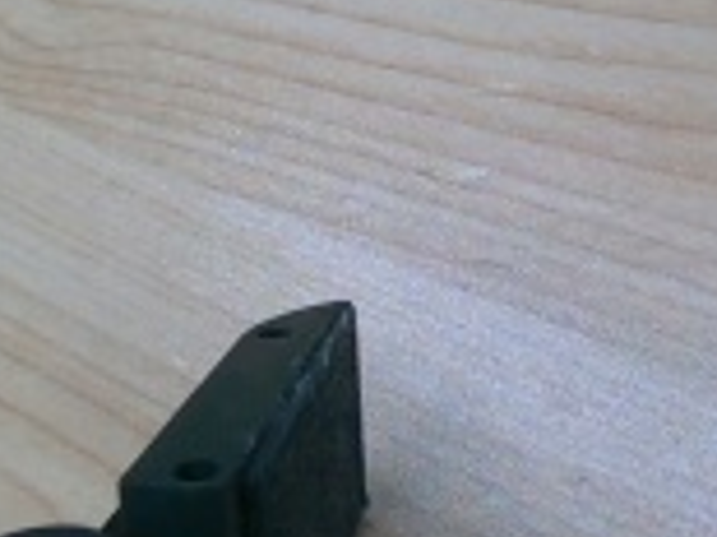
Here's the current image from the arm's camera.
What's the depth of pixel (x=529, y=155) in this frame?
A. 270 millimeters B. 129 millimeters
B
What depth would a depth sensor at the camera report for pixel (x=270, y=511)?
A. 69 millimeters B. 115 millimeters
A
Between pixel (x=43, y=256) and pixel (x=270, y=511), what's the distance?
A. 73 millimeters B. 108 millimeters
A
For this image, determine the depth of pixel (x=99, y=516).
A. 112 millimeters B. 230 millimeters
A
Depth check: which is nearer the camera, pixel (x=187, y=469) or pixel (x=154, y=405)?
A. pixel (x=154, y=405) B. pixel (x=187, y=469)
B
What's the distance from my viewpoint to pixel (x=293, y=497)?
A. 75 millimeters B. 36 millimeters
A
